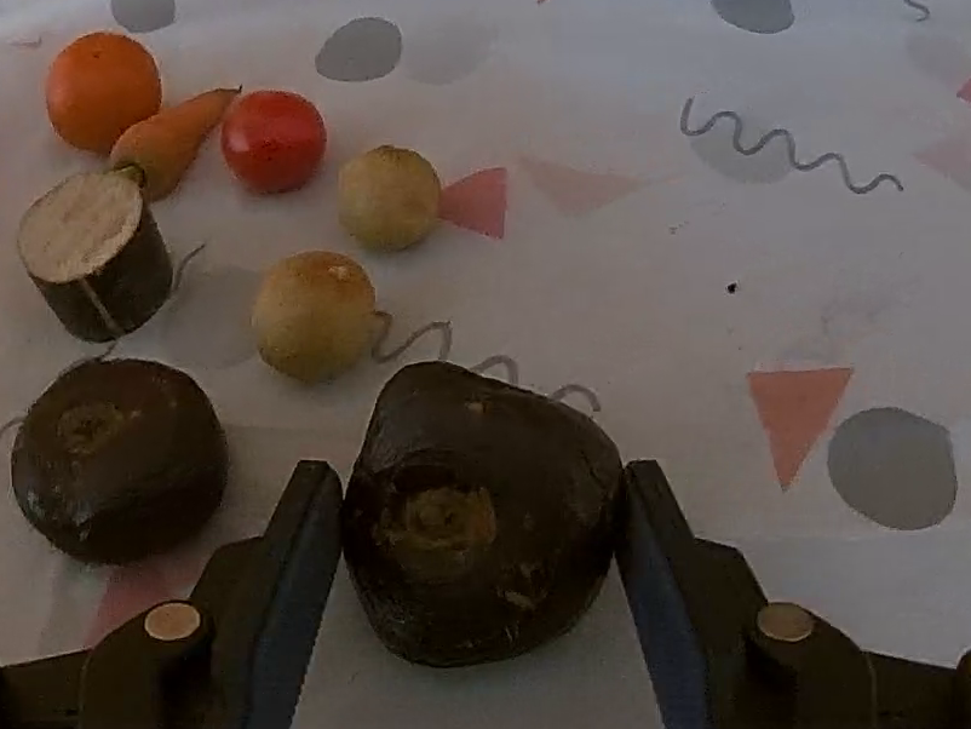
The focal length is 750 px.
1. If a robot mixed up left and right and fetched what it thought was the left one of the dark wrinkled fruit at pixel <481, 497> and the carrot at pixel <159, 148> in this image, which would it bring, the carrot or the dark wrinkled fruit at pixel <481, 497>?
the dark wrinkled fruit
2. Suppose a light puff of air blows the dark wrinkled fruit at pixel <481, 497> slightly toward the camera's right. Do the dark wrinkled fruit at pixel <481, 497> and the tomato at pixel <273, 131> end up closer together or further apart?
further apart
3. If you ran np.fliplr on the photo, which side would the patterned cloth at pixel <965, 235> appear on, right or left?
left
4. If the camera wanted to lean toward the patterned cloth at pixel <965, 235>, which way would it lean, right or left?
right
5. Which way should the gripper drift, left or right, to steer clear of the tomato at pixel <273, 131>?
right
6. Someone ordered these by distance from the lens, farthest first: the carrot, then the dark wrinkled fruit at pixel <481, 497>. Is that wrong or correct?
correct
